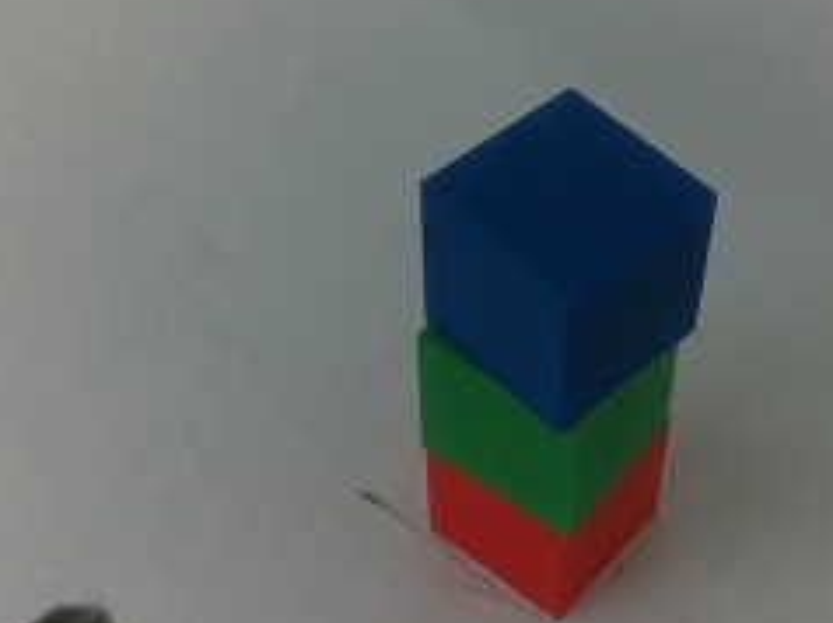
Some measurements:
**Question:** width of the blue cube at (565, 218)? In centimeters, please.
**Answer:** 6.8 centimeters.

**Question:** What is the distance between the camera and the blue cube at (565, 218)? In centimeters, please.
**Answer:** 34.7 centimeters.

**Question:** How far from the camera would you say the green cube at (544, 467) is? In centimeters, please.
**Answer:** 39.4 centimeters.

